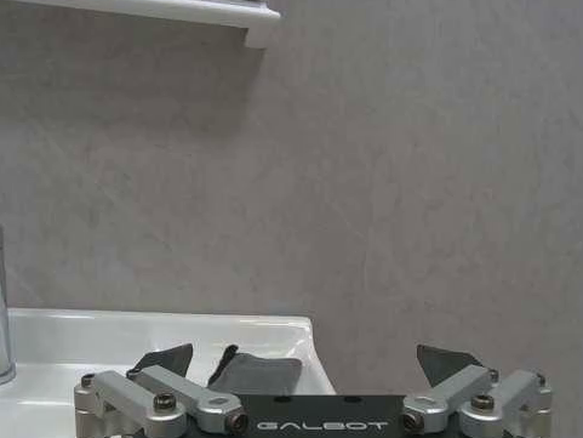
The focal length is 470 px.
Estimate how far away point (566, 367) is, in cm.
78.7
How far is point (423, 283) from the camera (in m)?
0.724
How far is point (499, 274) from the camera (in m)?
0.740
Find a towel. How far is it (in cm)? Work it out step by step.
Location: (255, 373)
Edge pixels: (217, 366), (296, 383)
Size in the image = sqrt((296 - 217)^2 + (383 - 366)^2) = 81 px
Physical size ≈ 9.7 cm
Depth = focal length * physical size / size in the image = 470 * 9.7 / 81 = 56.3 cm
